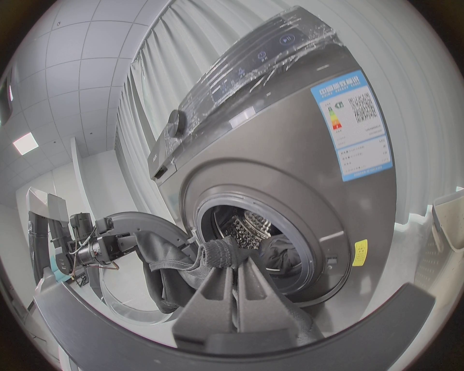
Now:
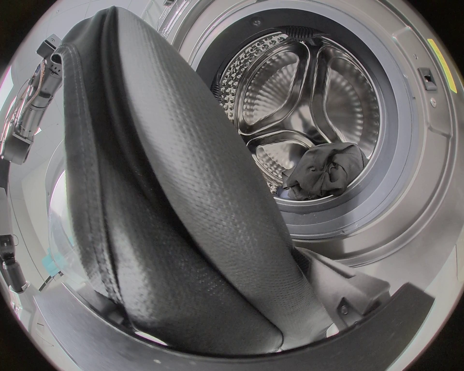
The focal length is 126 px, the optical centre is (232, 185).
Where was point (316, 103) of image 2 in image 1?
hidden
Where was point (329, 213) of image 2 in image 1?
[279, 282]
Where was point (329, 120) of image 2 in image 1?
hidden
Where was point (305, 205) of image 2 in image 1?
[270, 272]
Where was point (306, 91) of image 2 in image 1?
hidden
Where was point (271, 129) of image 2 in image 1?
hidden
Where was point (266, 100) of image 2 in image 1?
hidden
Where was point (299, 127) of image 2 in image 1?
hidden
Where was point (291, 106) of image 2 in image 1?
hidden
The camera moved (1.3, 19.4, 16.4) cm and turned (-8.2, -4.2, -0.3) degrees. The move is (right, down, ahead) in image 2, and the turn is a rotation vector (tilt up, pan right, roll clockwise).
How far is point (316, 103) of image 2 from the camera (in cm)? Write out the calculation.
In image 1: hidden, so can't triangulate
Depth ≈ 26.8 cm
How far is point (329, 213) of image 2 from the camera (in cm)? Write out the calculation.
In image 1: (279, 282)
Lens distortion: too large to triangulate
Depth ≈ 15.5 cm
